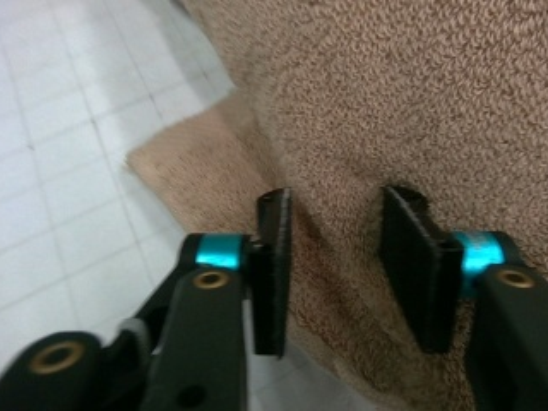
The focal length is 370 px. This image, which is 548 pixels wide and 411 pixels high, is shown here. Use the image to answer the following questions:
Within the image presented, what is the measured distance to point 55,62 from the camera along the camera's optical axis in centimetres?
16.5

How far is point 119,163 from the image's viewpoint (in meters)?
0.139

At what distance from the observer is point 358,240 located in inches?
3.80

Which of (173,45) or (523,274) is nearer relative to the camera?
(523,274)

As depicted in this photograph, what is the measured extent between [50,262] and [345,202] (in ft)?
0.315

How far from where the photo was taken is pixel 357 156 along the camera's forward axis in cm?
10.0

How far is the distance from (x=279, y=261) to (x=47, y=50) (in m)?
0.158

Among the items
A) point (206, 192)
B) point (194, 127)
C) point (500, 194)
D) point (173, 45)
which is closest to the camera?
point (500, 194)

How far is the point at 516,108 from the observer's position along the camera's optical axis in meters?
0.080

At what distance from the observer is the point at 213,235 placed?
0.269 ft

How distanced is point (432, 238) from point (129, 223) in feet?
0.318

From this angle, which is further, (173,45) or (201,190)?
(173,45)

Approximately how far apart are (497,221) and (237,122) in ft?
0.291

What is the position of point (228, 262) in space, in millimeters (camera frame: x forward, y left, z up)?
(77, 9, -12)

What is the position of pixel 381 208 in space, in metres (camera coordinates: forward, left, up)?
(0.098, -0.029, -0.001)

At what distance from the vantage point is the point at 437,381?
79 mm

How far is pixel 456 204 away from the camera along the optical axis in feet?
0.295
